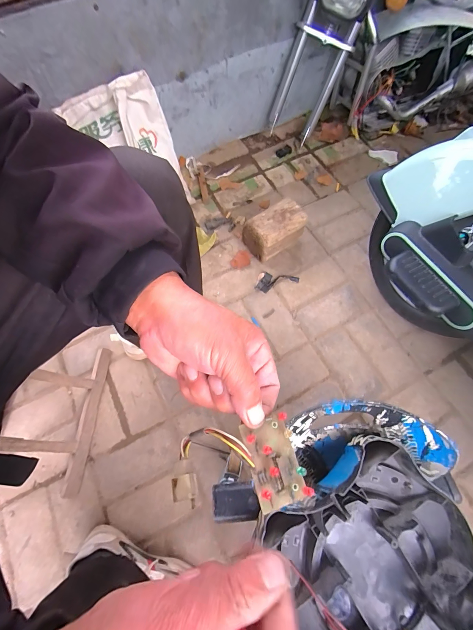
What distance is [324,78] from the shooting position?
102.9 cm

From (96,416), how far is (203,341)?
1.959ft

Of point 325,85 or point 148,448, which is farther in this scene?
point 325,85

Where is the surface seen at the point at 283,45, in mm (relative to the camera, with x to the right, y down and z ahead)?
(150, -865, 890)

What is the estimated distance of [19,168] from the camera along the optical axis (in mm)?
224

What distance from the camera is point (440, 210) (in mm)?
732

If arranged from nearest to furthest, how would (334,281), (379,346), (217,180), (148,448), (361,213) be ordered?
1. (148,448)
2. (379,346)
3. (334,281)
4. (361,213)
5. (217,180)

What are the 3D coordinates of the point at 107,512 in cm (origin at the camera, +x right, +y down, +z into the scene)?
(-27.8, 42.4, 59.7)

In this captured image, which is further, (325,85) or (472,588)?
(325,85)

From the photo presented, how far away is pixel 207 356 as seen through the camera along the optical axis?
0.20 meters

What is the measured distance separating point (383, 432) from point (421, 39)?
1.25 m

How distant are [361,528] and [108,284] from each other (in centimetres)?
43.8

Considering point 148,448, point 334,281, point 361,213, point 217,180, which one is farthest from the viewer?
point 217,180

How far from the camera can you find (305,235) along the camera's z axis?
87.6cm

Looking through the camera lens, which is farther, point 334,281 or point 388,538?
point 334,281

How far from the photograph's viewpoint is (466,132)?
1.672 feet

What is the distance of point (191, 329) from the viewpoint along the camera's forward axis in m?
0.20

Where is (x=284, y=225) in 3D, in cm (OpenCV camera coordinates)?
(12.5, -23.5, 73.1)

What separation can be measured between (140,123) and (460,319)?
906mm

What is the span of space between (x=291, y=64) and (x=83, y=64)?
0.71 metres

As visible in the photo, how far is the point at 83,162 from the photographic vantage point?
248mm

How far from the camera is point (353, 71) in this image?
979mm

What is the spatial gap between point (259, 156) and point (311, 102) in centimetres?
33.9
